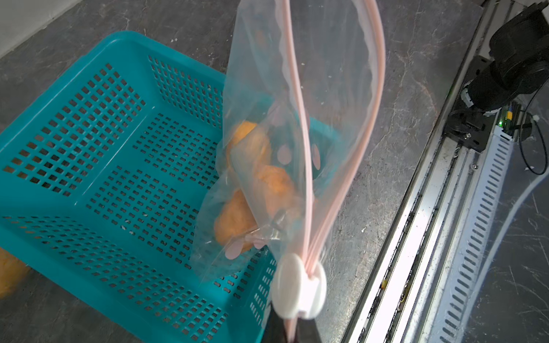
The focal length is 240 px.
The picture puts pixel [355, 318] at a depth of 0.315 meters.
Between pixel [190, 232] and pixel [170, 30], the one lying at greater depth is pixel [170, 30].
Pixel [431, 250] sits 0.339 meters from the camera.
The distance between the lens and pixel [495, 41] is 0.333 meters.
